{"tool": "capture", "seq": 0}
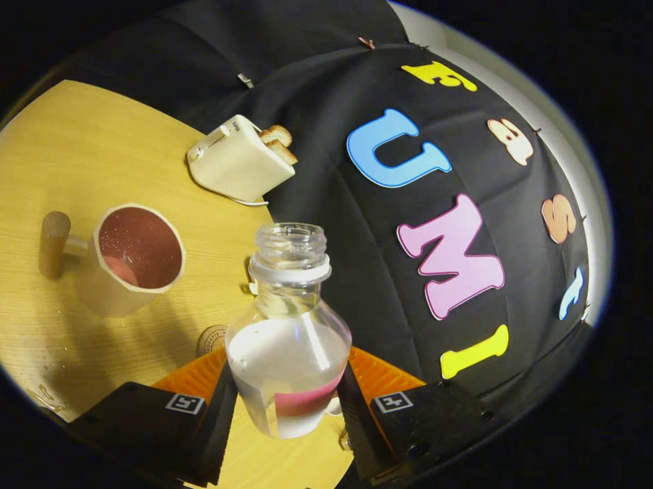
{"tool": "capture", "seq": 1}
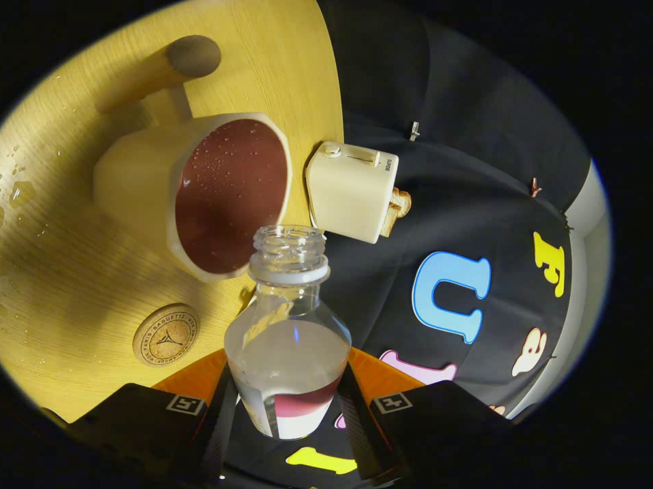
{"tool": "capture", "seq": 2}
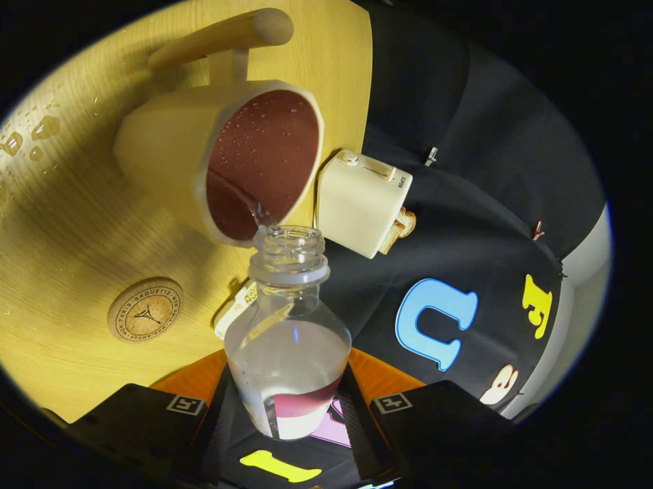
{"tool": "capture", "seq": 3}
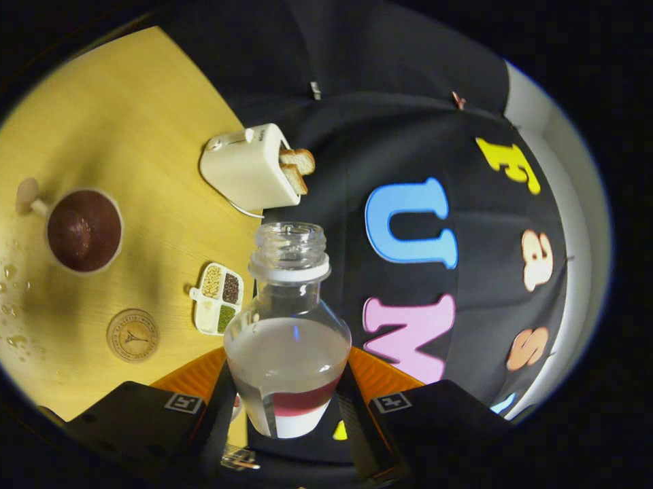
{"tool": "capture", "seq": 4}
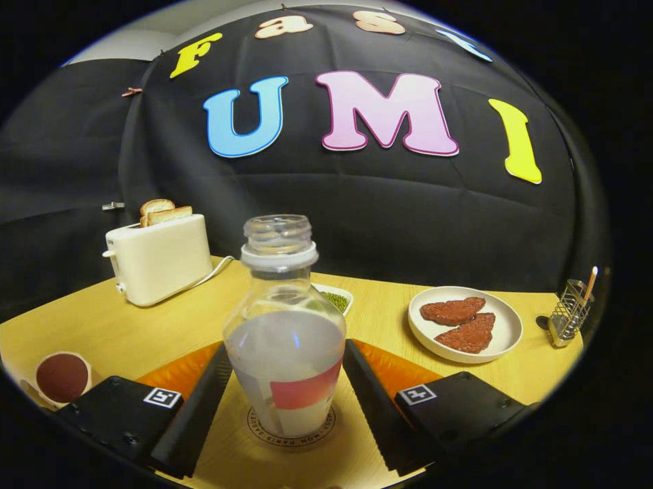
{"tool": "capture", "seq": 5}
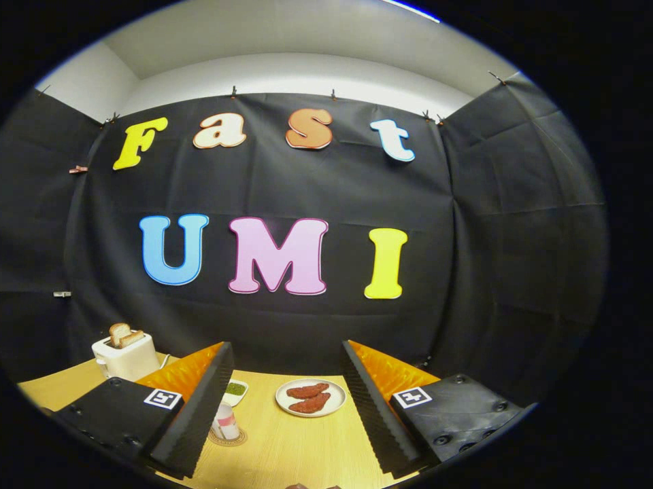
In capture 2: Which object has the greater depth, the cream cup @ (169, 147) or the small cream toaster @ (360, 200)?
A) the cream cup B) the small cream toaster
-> B
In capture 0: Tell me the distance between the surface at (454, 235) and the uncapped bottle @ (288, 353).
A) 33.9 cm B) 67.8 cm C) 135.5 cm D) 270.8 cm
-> B
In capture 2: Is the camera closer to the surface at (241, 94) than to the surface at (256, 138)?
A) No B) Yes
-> B
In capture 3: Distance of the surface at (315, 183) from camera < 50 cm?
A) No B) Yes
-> A
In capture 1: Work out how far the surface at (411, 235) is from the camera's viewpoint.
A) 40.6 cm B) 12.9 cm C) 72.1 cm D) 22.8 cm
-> C
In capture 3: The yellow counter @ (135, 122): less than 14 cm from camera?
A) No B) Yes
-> A
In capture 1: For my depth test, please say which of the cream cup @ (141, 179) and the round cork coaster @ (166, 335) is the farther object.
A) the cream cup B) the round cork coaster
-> B
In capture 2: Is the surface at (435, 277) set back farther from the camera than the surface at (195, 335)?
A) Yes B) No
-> A
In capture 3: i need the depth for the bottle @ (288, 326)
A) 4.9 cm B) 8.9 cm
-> B
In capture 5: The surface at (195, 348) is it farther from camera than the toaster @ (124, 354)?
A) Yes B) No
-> A
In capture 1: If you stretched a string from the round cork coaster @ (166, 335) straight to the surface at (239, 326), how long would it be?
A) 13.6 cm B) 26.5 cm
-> A
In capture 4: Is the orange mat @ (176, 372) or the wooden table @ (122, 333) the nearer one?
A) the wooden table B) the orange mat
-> B
